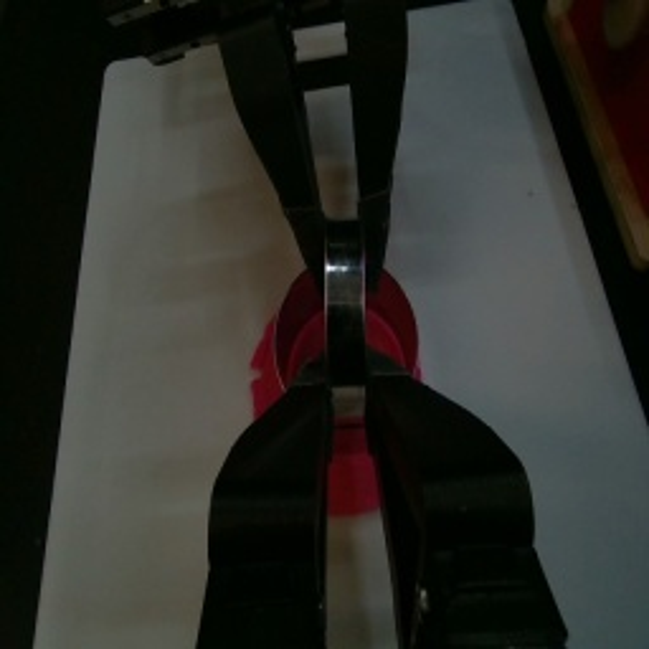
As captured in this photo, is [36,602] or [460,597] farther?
[36,602]

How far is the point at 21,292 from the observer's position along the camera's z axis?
229mm

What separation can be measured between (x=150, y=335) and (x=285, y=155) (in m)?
0.116

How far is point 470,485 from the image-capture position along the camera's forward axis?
0.235 feet

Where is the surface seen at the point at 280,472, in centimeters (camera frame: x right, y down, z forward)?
(-0.8, 2.1, 7.6)

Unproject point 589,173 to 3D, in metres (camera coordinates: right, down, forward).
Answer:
(0.152, -0.065, 0.224)

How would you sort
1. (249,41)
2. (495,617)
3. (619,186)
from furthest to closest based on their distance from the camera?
(619,186), (249,41), (495,617)

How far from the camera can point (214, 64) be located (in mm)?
277

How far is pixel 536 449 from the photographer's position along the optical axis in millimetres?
180

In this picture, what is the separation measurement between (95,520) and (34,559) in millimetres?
29

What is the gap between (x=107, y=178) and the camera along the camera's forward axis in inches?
9.90

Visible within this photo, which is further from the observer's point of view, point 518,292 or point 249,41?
point 518,292

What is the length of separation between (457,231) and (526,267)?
0.124 ft

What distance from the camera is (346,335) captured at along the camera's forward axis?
11.3 centimetres

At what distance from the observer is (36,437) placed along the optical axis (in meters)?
0.201

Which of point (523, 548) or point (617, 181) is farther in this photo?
point (617, 181)

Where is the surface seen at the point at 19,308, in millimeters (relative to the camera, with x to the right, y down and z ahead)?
(-174, -7, 226)

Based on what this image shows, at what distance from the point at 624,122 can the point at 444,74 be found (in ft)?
0.338

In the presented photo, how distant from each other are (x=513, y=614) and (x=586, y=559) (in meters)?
0.134

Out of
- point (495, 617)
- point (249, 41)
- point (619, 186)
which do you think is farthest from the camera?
point (619, 186)

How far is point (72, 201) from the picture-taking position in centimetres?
24.8

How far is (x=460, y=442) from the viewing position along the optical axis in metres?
0.081
